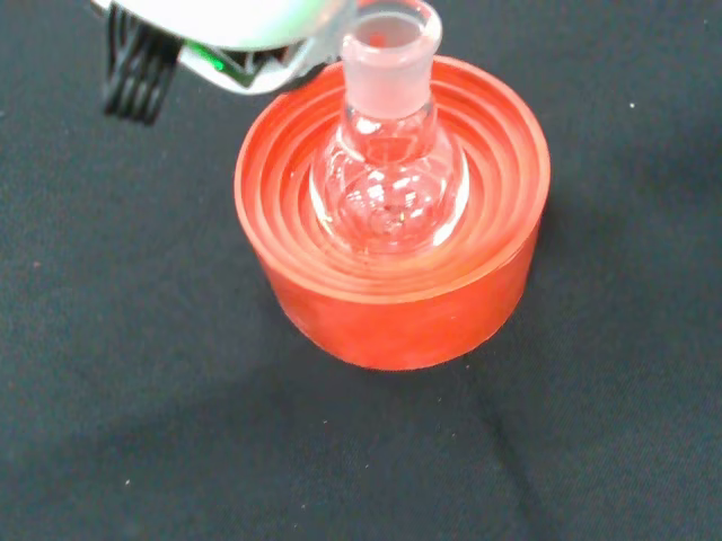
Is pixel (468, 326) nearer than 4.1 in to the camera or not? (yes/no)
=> no
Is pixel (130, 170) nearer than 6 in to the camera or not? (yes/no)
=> no
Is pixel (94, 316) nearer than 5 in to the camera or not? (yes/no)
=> no
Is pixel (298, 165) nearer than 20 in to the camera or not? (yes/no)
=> yes
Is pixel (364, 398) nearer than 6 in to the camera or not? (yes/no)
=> no
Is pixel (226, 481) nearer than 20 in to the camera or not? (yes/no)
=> yes
